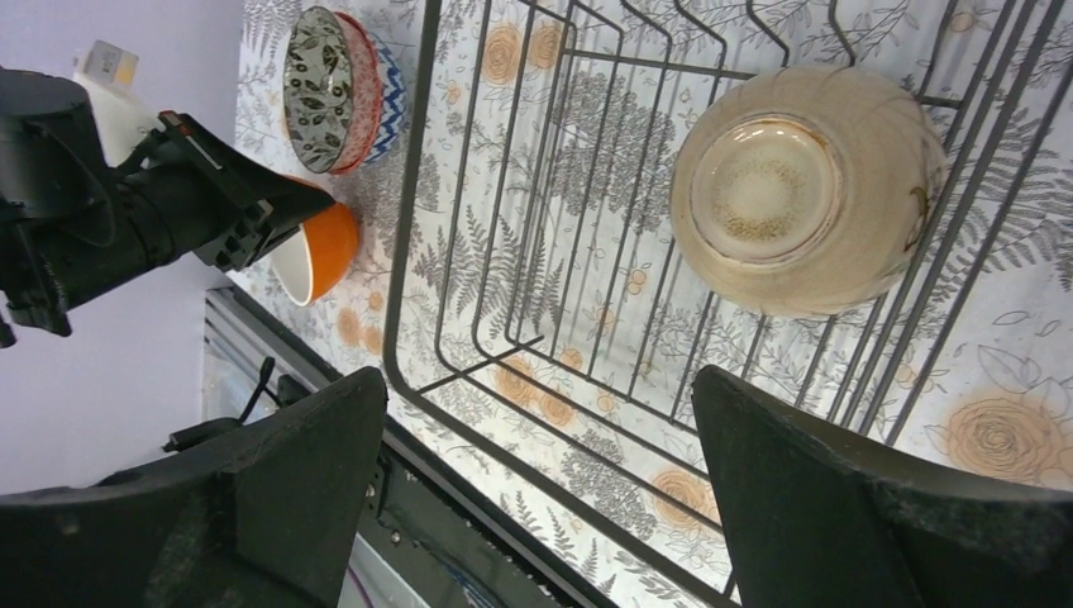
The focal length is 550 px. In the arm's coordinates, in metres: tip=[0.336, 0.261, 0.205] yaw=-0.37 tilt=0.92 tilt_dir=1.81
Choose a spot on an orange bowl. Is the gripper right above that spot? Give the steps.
Orange bowl: pixel (310, 259)
Spot straight below the gripper: (757, 296)
Gap right in the image ≈ -0.362 m
Gap up in the image ≈ 0.011 m
Image right, in the arm's axes = (cos(yaw), sin(yaw)) = (cos(-0.37), sin(-0.37)) = (0.932, -0.362)
Image up, in the arm's axes = (-sin(yaw), cos(yaw)) = (0.362, 0.932)
Move = gap right * image right + gap up * image up = -0.362 * (0.932, -0.362) + 0.011 * (0.362, 0.932) = (-0.333, 0.141) m
Target = tip + move = (0.336, 0.261) + (-0.333, 0.141) = (0.003, 0.402) m
Distance to move = sqrt((-0.333)^2 + 0.141^2) = 0.362 m
Lined up (within 0.02 m)? 0.362 >= 0.02, so no
